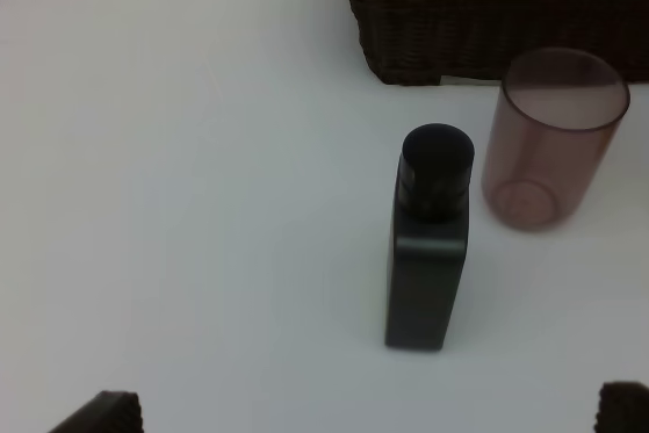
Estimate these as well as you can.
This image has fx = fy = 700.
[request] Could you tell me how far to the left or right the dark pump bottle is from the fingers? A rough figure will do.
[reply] 0.03 m to the right
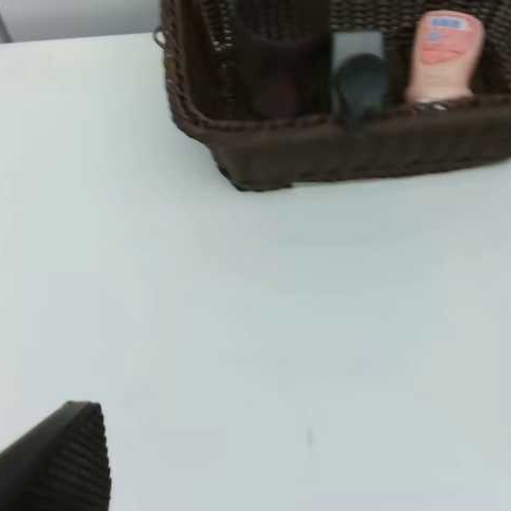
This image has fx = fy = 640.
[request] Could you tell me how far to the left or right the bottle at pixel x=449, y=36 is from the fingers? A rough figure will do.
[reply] 0.11 m to the right
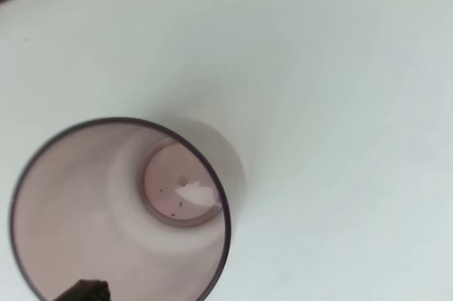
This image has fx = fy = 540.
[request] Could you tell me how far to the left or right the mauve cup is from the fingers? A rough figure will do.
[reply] 0.07 m to the left
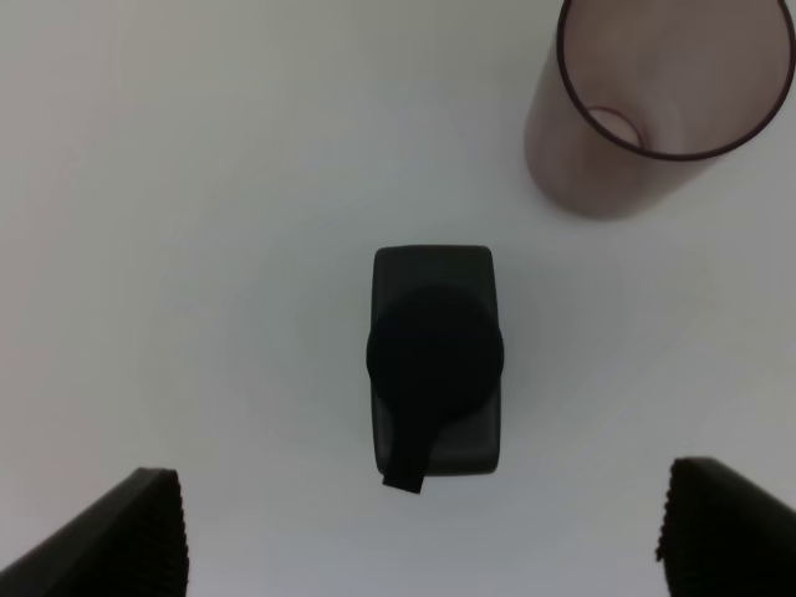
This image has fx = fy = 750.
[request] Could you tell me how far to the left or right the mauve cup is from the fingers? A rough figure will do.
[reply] 0.08 m to the right
